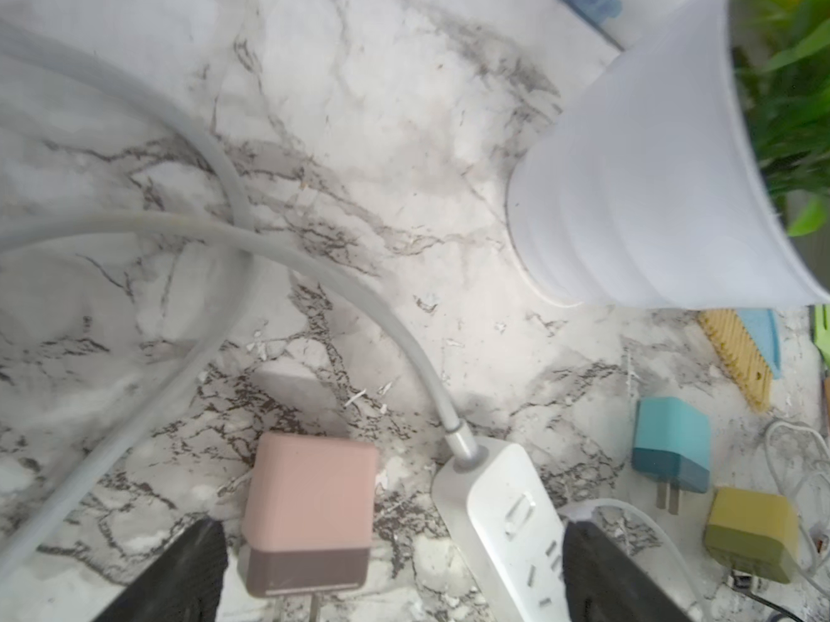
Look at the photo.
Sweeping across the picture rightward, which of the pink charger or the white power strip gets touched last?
the white power strip
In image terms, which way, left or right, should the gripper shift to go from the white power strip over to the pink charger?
left
